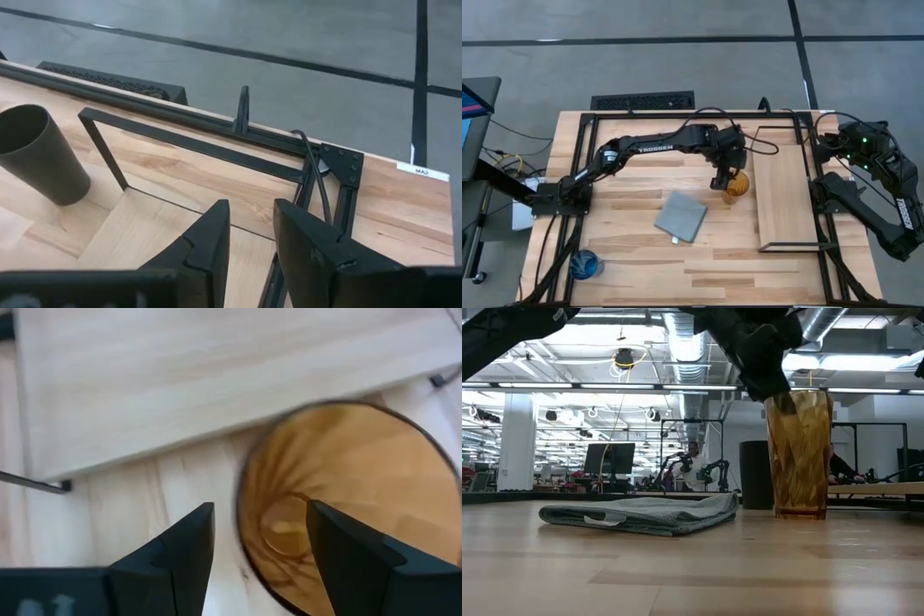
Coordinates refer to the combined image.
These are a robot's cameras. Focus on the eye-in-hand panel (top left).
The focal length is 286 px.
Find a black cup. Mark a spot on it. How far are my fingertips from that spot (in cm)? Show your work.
Where the fingertips would meet: at (250, 208), depth ≈ 10.9 cm
Black cup: at (31, 154), depth ≈ 30.6 cm
Forward = object depth − fingertip depth = 30.6 − 10.9 = 19.7 cm
Right of the fingertips ≈ -21.8 cm
Down from the fingertips ≈ -2.4 cm
Total distance = √(forward² + right² + down²) = √(19.7² + (-21.8)² + (-2.4)²) = 29.5 cm
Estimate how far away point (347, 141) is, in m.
1.514
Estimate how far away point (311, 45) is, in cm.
203.6
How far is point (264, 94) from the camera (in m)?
1.763
